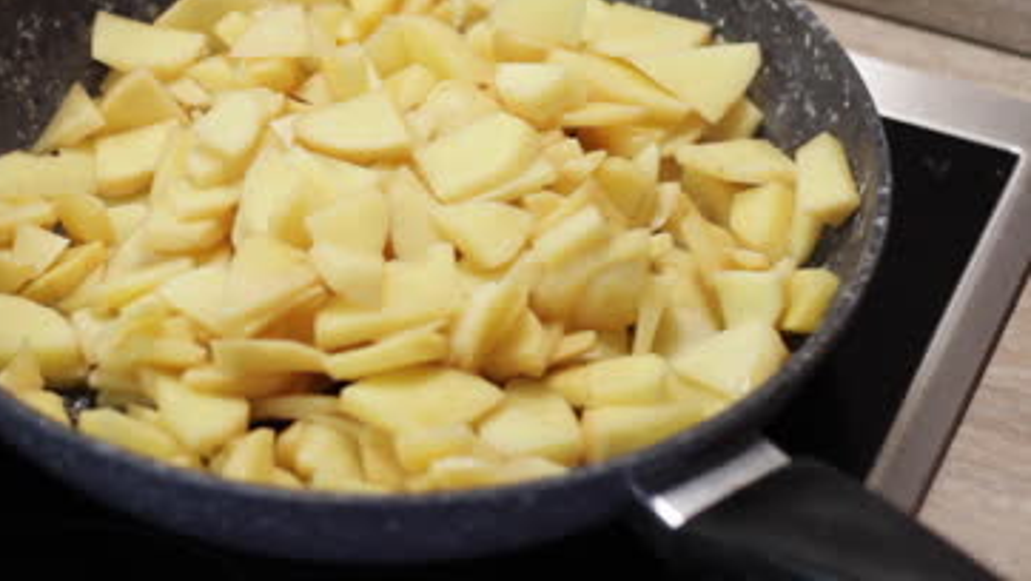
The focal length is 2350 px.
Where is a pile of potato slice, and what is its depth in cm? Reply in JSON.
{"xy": [394, 234], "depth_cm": 62.7}
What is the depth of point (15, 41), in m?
0.712
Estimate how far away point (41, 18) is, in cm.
71.9
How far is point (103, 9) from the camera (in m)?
0.737
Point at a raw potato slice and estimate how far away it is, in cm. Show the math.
Position in the image: (420, 400)
Endpoints: (343, 402), (502, 394)
Size in pixels = √((502 − 343)² + (402 − 394)²) = 159 px
Actual size ≈ 4.0 cm
Depth = focal length × actual size ÷ size in pixels = 2350 × 4.0 ÷ 159 = 59.1 cm
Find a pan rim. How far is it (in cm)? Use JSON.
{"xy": [576, 477], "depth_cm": 54.2}
